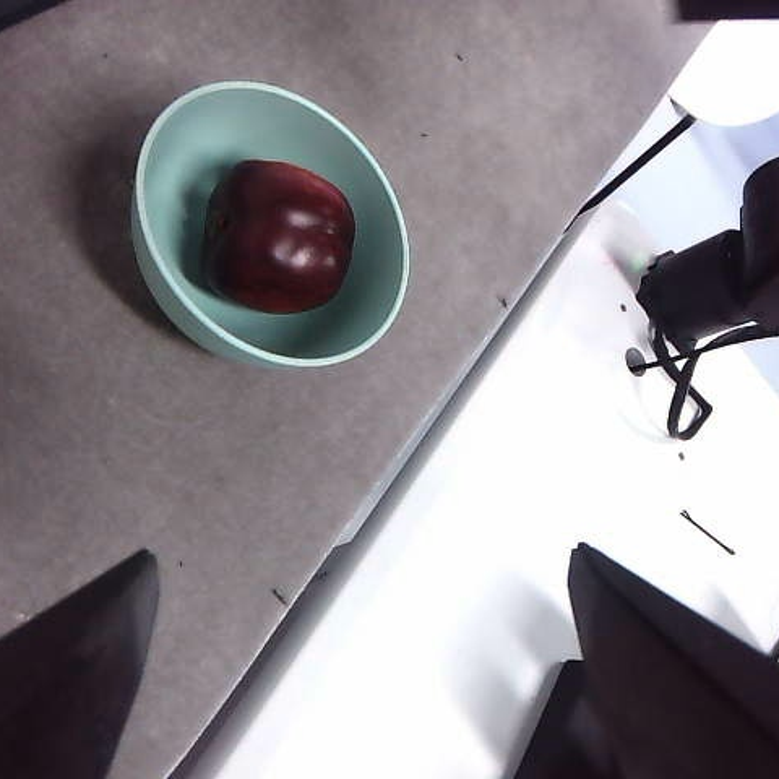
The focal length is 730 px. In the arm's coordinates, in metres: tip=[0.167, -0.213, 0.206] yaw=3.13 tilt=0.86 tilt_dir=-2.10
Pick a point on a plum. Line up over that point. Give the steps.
Plum: at (281, 239)
Spot straight below the gripper: (118, 625)
Offset right in the picture: about 0.032 m
Offset up in the picture: about 0.141 m
Picture right, in the arm's axes = (cos(yaw), sin(yaw)) = (cos(3.13), sin(3.13)) = (-1.000, 0.012)
Picture up, in the arm's axes = (-sin(yaw), cos(yaw)) = (-0.012, -1.000)
Move = offset right * picture right + offset up * picture up = 0.032 * (-1.000, 0.012) + 0.141 * (-0.012, -1.000) = (-0.034, -0.141) m
Goal = tip + move = (0.167, -0.213) + (-0.034, -0.141) = (0.133, -0.354) m
Length of the move = sqrt((-0.034)^2 + (-0.141)^2) = 0.145 m
Lined up already (within 0.02 m)? 0.145 >= 0.02, so no
